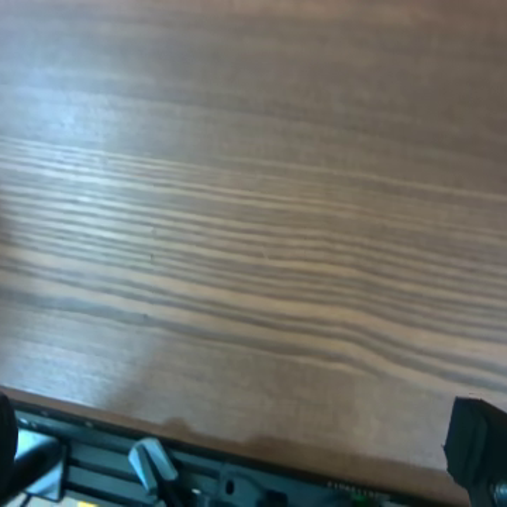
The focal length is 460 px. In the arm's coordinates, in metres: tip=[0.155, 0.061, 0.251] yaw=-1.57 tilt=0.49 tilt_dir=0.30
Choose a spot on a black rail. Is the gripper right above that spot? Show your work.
Black rail: at (214, 472)
Where the gripper would land: (293, 310)
Gap right in the image ≈ -0.058 m
Gap up in the image ≈ -0.123 m
Image right, in the arm's axes = (cos(yaw), sin(yaw)) = (cos(-1.57), sin(-1.57)) = (0.001, -1.000)
Image up, in the arm's axes = (-sin(yaw), cos(yaw)) = (1.000, 0.001)
Move = gap right · image right + gap up · image up = -0.058 · (0.001, -1.000) + (-0.123) · (1.000, 0.001) = (-0.123, 0.058) m
Goal = tip + move = (0.155, 0.061) + (-0.123, 0.058) = (0.032, 0.119) m
Length of the move = √((-0.123)² + 0.058²) = 0.136 m
Lined up (within 0.02 m)? 0.136 ≥ 0.02, so no
